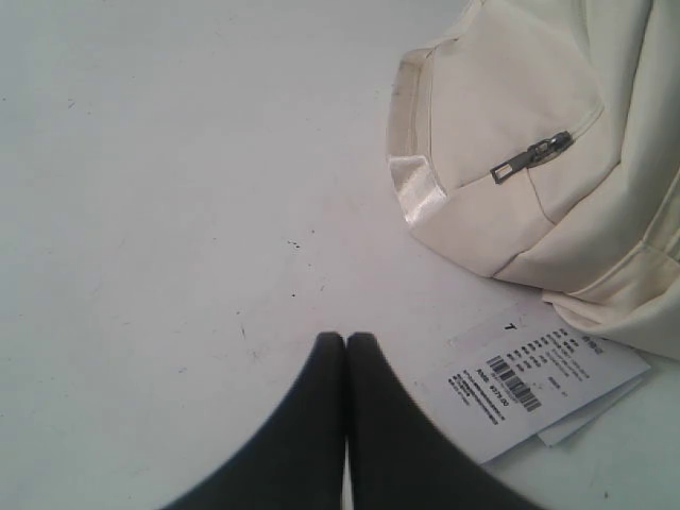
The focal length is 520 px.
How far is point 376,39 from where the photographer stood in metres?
0.531

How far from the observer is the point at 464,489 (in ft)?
0.206

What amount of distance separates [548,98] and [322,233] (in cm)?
14.8

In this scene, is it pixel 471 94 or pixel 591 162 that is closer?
pixel 591 162

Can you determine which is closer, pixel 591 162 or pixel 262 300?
pixel 591 162

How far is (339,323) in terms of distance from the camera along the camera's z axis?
0.276 m

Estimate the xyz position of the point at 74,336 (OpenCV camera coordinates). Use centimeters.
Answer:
(-13.4, 5.3, 26.9)

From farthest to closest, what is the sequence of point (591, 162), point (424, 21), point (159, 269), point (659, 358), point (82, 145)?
1. point (424, 21)
2. point (82, 145)
3. point (159, 269)
4. point (659, 358)
5. point (591, 162)

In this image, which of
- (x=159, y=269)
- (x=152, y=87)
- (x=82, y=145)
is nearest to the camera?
(x=159, y=269)

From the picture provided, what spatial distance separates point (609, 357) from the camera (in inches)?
10.29

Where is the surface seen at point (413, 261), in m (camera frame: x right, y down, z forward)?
(0.044, 0.018, 0.309)

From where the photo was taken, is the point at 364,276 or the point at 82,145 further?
the point at 82,145

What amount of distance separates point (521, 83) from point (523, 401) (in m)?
0.170

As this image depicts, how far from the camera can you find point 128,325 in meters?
0.274

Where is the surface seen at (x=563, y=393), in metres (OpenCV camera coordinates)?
(0.105, 0.076, 0.247)

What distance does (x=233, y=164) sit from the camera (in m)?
0.379

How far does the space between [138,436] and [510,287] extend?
7.99 inches

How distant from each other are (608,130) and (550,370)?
0.116 m

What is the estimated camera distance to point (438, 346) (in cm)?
26.6

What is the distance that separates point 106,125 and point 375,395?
0.392 metres

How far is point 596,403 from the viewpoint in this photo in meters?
0.246

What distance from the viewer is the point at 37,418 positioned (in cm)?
23.7

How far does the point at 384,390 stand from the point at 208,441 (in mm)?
167
